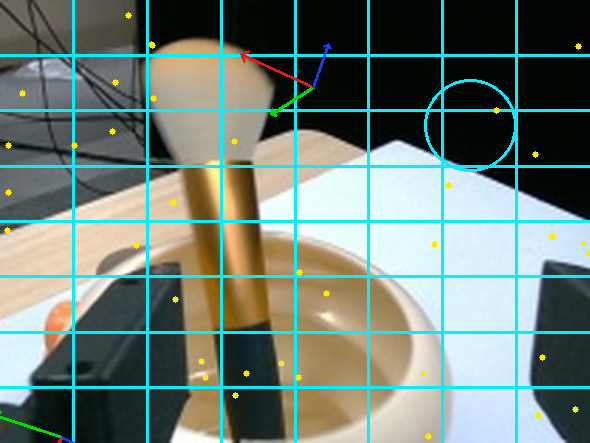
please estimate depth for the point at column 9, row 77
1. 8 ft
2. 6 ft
1
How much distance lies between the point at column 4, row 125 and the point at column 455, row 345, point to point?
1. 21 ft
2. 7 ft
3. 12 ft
2
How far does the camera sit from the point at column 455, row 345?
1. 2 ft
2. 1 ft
2
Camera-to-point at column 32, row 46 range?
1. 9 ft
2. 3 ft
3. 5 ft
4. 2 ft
3
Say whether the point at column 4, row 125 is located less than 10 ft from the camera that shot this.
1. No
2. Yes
2
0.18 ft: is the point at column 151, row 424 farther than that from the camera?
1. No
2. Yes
2
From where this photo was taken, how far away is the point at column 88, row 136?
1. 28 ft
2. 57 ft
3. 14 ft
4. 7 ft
4
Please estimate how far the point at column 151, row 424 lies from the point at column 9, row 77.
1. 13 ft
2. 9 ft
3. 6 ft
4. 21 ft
2
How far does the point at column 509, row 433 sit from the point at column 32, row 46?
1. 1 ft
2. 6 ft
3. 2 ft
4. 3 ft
2
